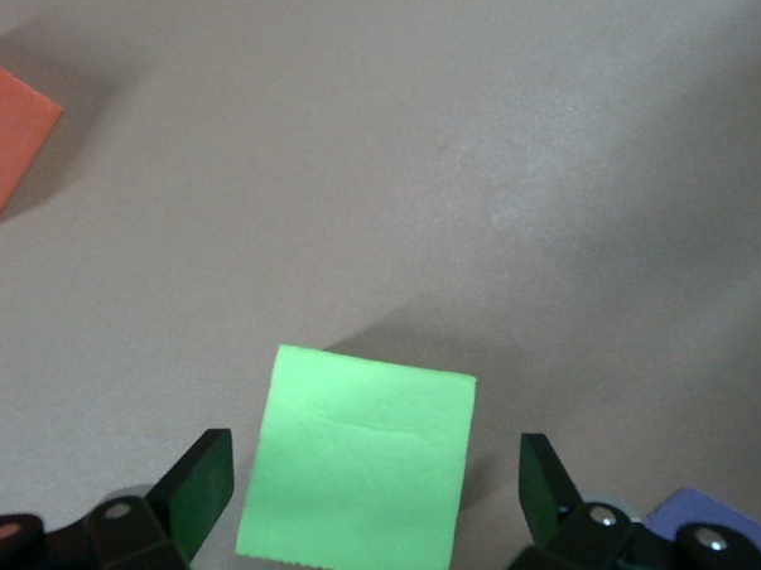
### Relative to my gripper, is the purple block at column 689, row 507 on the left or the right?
right

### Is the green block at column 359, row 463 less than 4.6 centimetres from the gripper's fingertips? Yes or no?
Yes.

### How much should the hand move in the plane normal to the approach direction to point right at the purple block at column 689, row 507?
11.6 centimetres to the right, 2.7 centimetres down.

